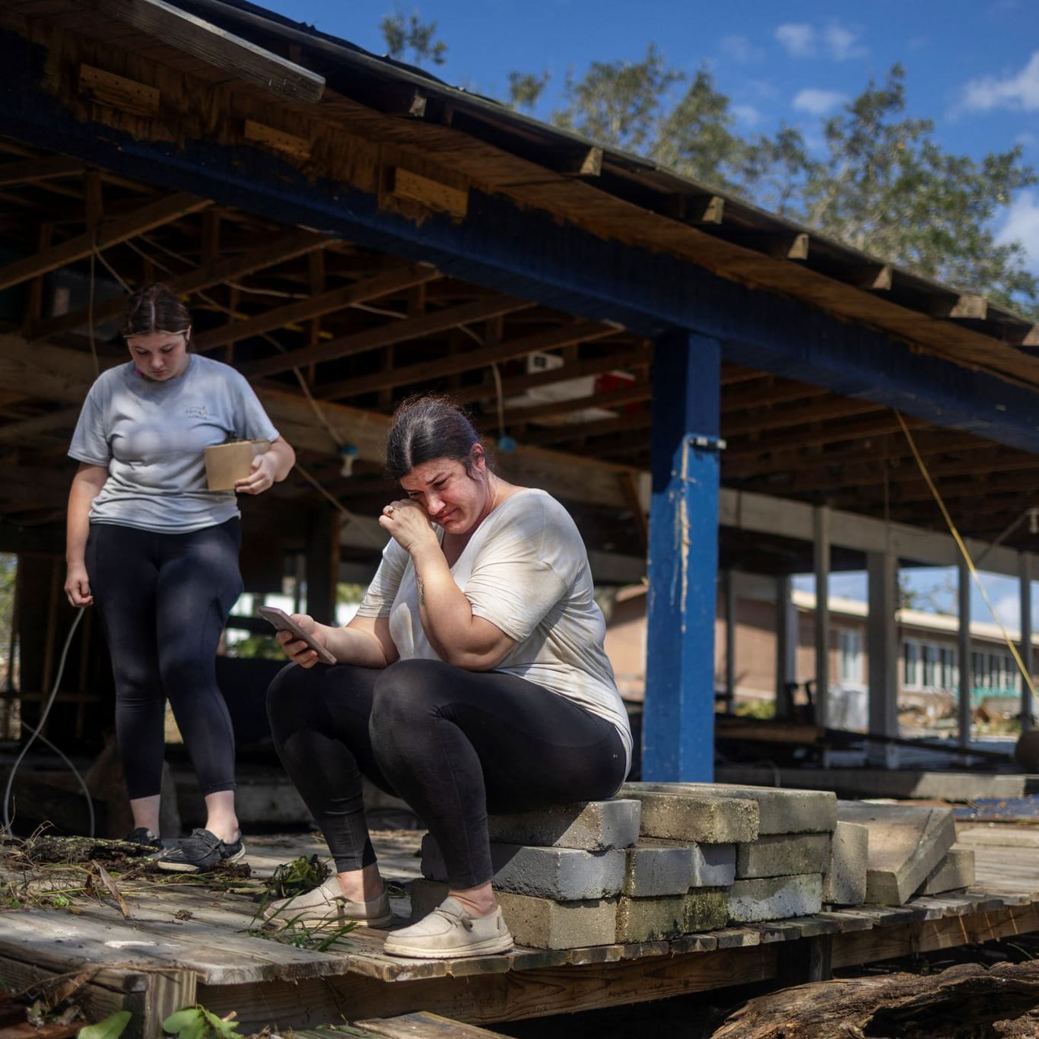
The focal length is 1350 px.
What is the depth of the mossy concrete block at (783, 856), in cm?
359.6
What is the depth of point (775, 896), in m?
3.602
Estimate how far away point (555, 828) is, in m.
3.084
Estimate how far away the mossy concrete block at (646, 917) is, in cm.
319.1
